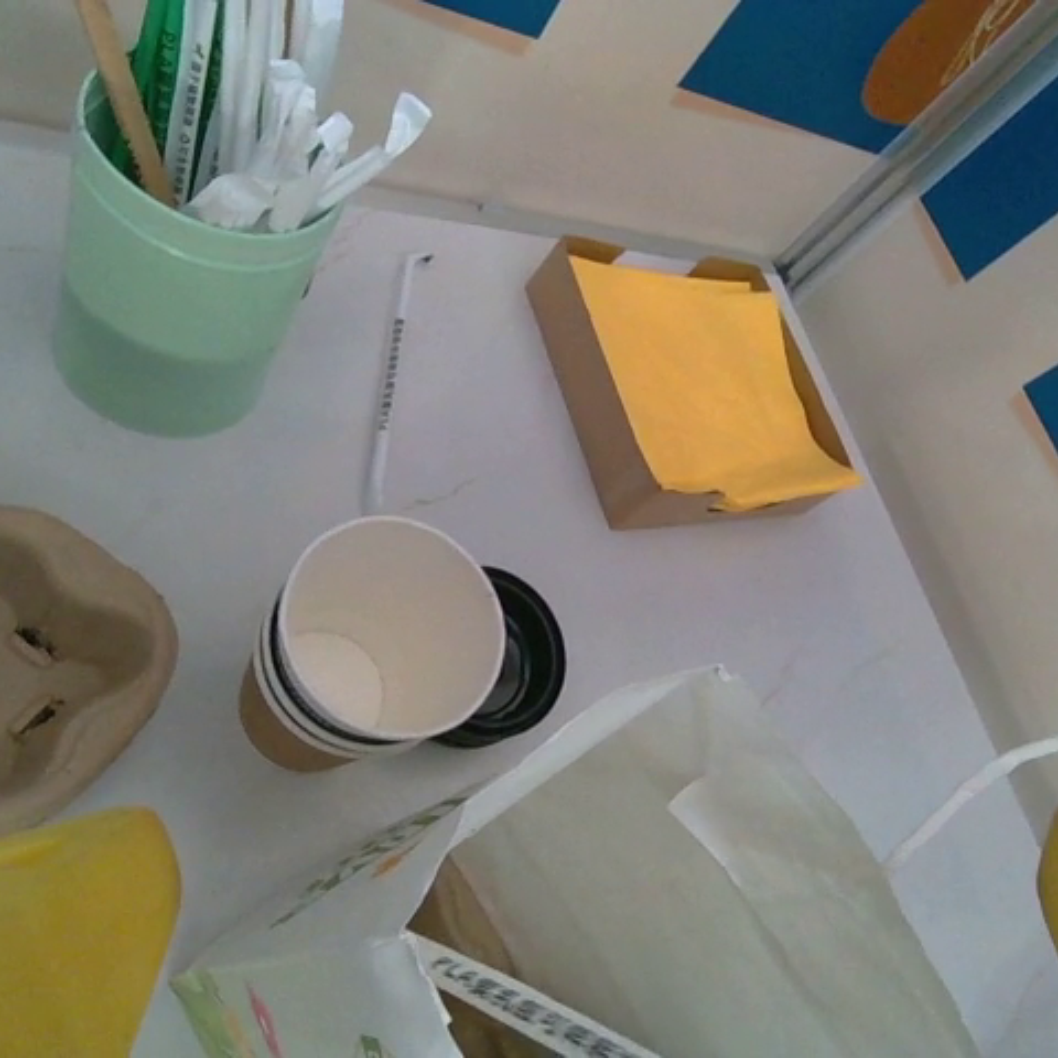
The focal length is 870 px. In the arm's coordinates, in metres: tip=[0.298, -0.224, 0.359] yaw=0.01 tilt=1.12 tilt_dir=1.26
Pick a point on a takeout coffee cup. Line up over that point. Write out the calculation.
Takeout coffee cup: at (382, 638)
Where the gripper would land: (135, 1020)
Error right in the image ≈ 0.061 m
Error up in the image ≈ 0.159 m
Image right, in the arm's axes = (cos(yaw), sin(yaw)) = (cos(0.01), sin(0.01)) = (1.000, 0.010)
Image up, in the arm's axes = (-sin(yaw), cos(yaw)) = (-0.010, 1.000)
Move = error right × image right + error up × image up = 0.061 × (1.000, 0.010) + 0.159 × (-0.010, 1.000) = (0.059, 0.160) m
Target = tip + move = (0.298, -0.224) + (0.059, 0.160) = (0.357, -0.064) m
Distance to move = √(0.059² + 0.160²) = 0.171 m
Lined up already (within 0.02 m)? 0.171 ≥ 0.02, so no
